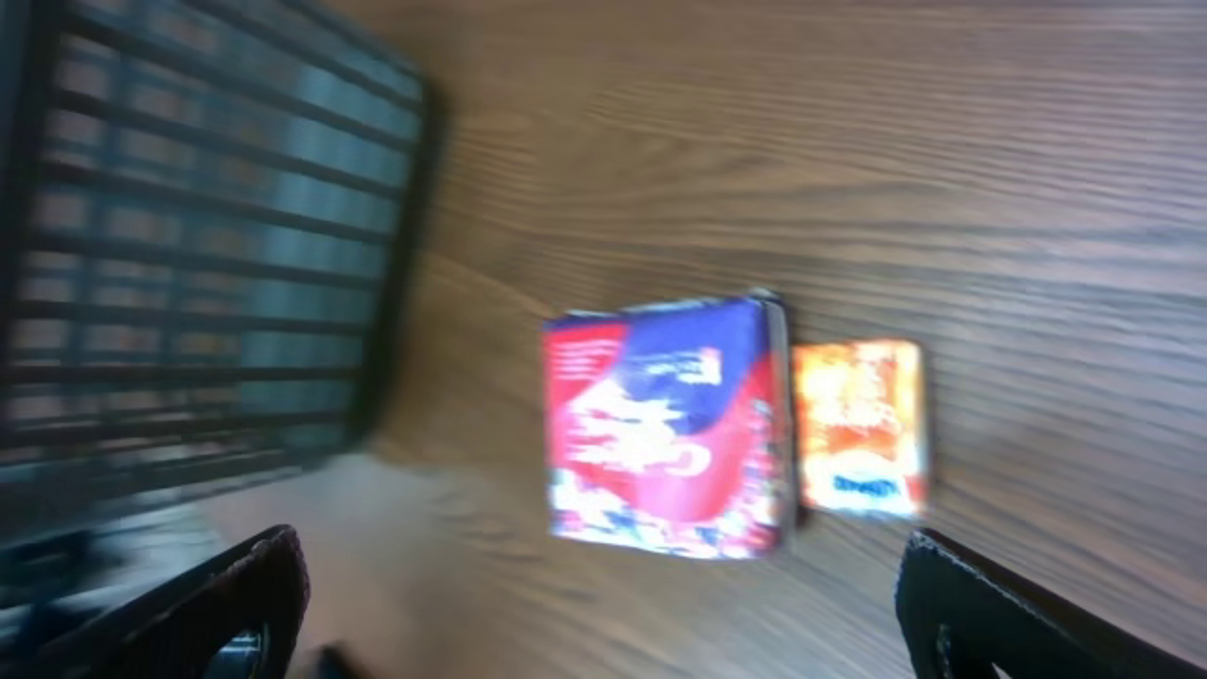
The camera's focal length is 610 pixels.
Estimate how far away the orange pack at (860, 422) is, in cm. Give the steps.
Real size ≈ 7.4 cm
Edges: (857, 343), (865, 512)
Size in pixels = sqrt((865 - 857)^2 + (512 - 343)^2) = 169 px
Depth = focal length * real size / size in pixels = 610 * 7.4 / 169 = 26.7 cm
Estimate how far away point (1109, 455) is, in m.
0.239
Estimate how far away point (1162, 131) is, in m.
0.238
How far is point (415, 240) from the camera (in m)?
0.511
